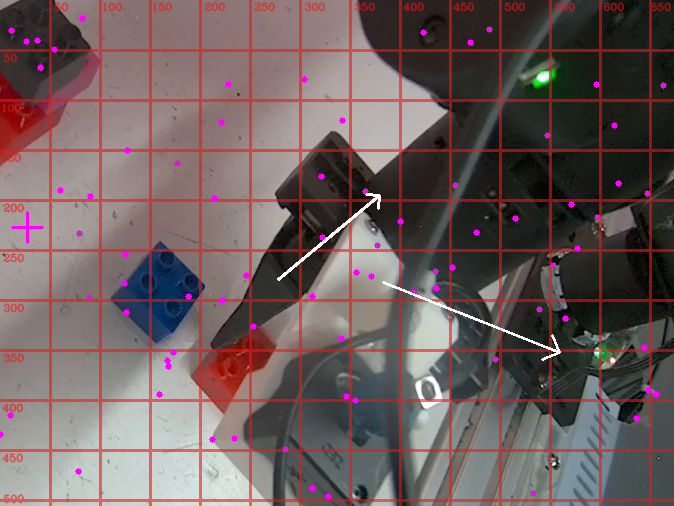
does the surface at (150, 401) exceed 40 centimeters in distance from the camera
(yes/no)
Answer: No
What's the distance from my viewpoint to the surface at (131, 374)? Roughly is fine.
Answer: 25 centimeters from the camera.
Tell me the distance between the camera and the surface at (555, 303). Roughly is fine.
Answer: Roughly 47 centimeters.
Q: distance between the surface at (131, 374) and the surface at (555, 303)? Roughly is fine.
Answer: Roughly 34 centimeters.
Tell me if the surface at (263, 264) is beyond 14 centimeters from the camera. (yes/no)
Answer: Yes
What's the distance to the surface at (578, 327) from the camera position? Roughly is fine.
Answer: I'd say 48 centimeters.
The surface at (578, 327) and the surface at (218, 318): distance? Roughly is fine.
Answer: Estimated: 30 centimeters.
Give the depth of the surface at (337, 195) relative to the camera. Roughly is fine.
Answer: Around 22 centimeters.
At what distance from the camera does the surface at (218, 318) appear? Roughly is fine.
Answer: About 29 centimeters.
